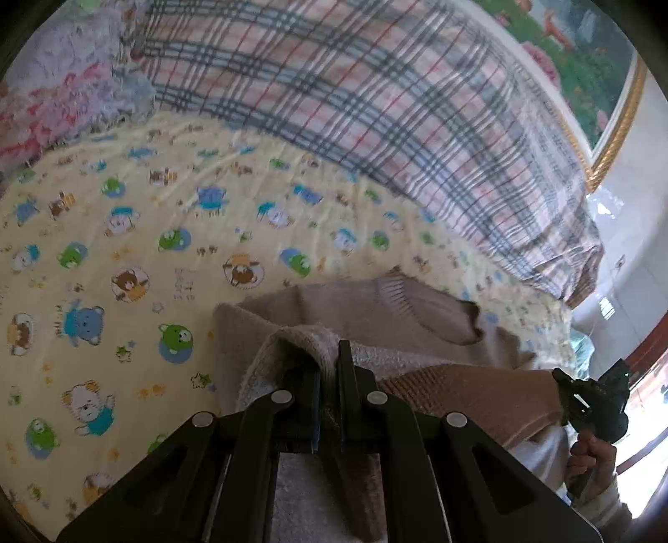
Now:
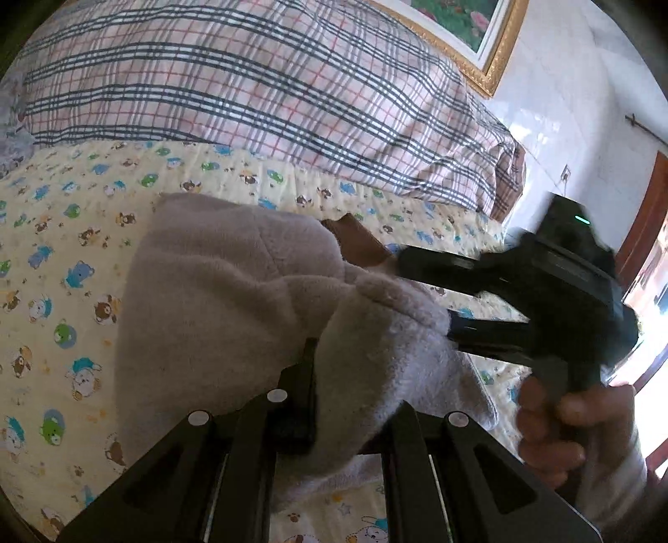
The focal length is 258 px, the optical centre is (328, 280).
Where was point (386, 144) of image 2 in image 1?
[530, 241]
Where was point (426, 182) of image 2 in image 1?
[540, 274]
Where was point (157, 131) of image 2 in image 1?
[357, 161]
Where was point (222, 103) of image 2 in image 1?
[434, 163]
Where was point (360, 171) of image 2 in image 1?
[506, 259]
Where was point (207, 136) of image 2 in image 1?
[408, 190]
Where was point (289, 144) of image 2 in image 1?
[468, 222]
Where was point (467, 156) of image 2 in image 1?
[570, 255]
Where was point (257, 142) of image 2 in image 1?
[447, 212]
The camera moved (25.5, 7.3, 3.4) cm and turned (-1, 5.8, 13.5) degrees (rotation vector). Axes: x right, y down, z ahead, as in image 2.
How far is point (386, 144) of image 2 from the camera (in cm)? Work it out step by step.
Same point in image 1: (530, 241)
Lens distortion: too large to triangulate
Depth ≈ 44.1 cm
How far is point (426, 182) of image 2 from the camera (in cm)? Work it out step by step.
Same point in image 1: (540, 274)
Lens distortion: too large to triangulate
Depth ≈ 51.9 cm
